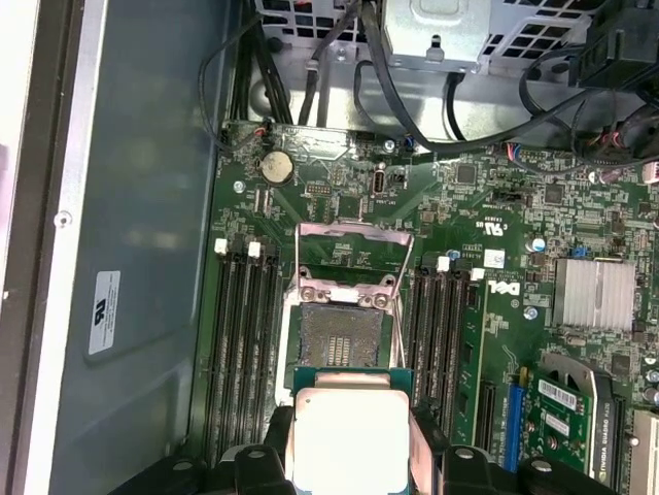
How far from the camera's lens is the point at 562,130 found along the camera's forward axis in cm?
27.8

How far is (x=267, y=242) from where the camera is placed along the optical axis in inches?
10.40

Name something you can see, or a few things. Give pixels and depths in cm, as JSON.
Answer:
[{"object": "socket", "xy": [340, 325], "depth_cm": 25.9}, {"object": "motherboard", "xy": [494, 310], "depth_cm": 26.3}]

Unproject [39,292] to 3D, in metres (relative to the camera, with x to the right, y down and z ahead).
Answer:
(-0.080, 0.011, 0.112)

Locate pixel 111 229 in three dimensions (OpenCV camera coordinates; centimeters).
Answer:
(-8.1, -0.9, 15.1)

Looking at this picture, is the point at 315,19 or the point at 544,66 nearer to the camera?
the point at 315,19

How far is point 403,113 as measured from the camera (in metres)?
0.220

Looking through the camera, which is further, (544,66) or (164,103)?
(544,66)

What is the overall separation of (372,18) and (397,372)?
0.546ft

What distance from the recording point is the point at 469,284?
254 millimetres

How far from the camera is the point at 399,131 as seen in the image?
0.907 feet

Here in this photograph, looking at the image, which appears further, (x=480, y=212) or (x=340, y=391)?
(x=480, y=212)

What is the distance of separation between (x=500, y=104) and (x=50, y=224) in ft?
0.908

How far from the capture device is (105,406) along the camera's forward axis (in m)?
0.161

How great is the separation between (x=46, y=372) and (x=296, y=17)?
239mm

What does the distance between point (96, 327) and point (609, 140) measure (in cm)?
29.9

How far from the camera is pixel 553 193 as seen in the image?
26.5 cm

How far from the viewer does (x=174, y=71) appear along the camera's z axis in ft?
0.629
